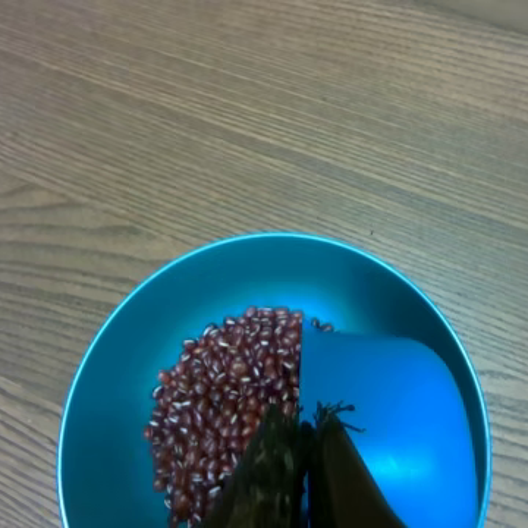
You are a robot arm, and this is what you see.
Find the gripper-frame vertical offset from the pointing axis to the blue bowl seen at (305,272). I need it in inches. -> Go 1.2 inches down.
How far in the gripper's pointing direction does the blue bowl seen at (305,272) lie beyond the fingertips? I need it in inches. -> 5.4 inches in the pointing direction.
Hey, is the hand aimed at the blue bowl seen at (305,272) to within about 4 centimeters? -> Yes
